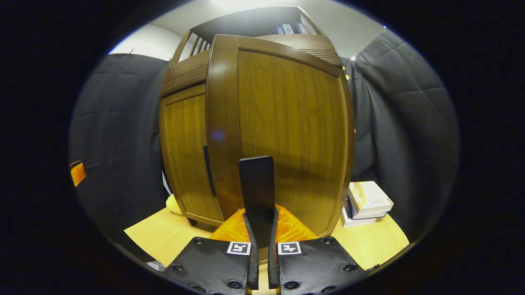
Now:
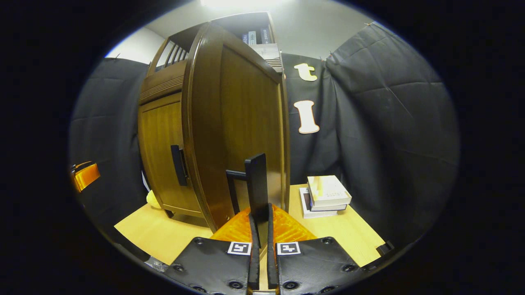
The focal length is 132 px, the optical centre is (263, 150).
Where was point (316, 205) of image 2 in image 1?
[359, 214]
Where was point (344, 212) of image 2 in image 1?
[382, 219]
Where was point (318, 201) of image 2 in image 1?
[362, 209]
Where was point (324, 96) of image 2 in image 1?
[358, 96]
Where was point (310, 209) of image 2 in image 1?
[351, 217]
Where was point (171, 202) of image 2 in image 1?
[196, 210]
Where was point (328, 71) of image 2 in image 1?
[358, 71]
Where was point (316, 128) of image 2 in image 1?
hidden
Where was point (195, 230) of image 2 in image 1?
hidden
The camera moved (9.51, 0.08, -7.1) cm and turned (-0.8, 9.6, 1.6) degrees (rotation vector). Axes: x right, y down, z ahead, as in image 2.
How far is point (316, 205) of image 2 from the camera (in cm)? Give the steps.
In image 1: (359, 214)
Lens distortion: too large to triangulate
Estimated depth ≈ 50.5 cm
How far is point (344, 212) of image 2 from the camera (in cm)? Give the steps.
In image 1: (382, 219)
Lens distortion: too large to triangulate
Estimated depth ≈ 48.6 cm
